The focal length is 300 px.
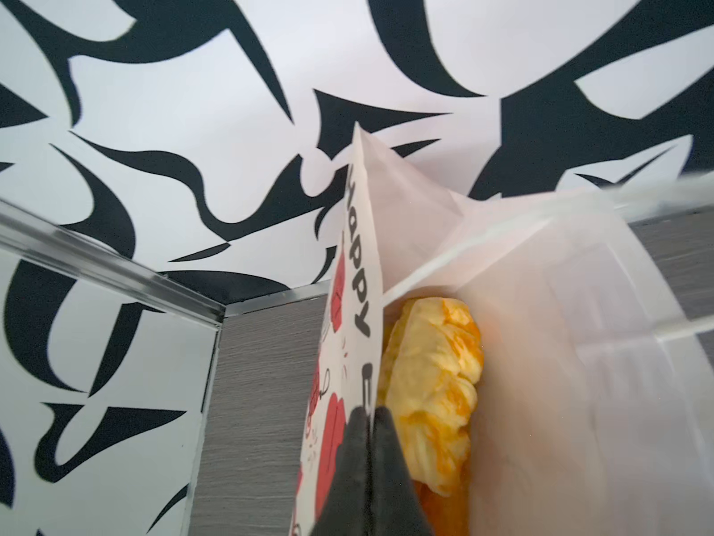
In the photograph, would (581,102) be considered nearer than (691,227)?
Yes

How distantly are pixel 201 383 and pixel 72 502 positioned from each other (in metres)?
0.186

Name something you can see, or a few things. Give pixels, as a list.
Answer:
- fake bread (429, 394)

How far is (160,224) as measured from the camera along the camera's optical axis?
0.352 metres

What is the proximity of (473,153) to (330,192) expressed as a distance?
147 mm

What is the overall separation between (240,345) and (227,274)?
10.1 centimetres

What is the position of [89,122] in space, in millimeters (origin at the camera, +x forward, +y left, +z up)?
(244, 216, 110)

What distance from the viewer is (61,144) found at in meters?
0.260

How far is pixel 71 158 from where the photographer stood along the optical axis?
273 mm

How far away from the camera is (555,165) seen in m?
0.293

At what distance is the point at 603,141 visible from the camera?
0.270 meters

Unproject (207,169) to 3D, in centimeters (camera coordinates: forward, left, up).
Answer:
(28.8, 14.3, 8.8)

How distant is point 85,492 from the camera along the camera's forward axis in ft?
1.170

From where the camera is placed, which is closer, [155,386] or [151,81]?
[151,81]

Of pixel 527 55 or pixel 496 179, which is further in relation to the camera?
pixel 496 179

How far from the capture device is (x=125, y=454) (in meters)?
0.398

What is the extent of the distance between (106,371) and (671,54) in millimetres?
641

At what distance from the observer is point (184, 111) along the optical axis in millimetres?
239
